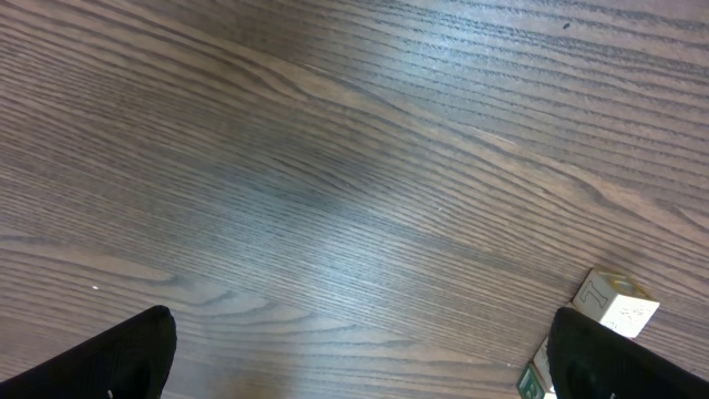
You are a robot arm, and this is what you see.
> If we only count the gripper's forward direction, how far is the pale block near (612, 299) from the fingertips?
Approx. 11 cm
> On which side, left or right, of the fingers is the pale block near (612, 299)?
Right
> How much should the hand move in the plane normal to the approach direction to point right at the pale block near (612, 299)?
16 cm right / 9 cm down
